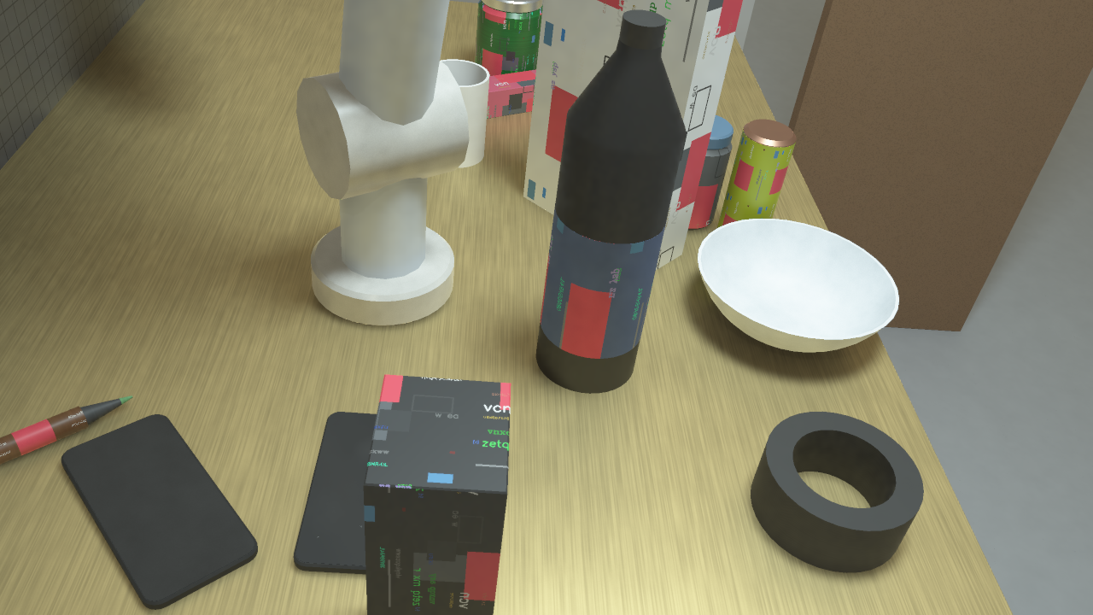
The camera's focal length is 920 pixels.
**Question:** What distance separates the bowl at column 796, row 284 from the camera, in centimetres? Tell me briefly.
**Answer:** Depth: 92.9 centimetres.

**Question:** Please tell me the depth of the box at column 436, row 496 as seen from the camera. (Unit: centimetres) Tell me briefly.
**Answer:** About 42.7 centimetres.

**Question:** Let me know the depth of the bottle at column 610, row 213. (Unit: centimetres) Answer in a sentence.
**Answer:** It's roughly 67.1 centimetres from the lens.

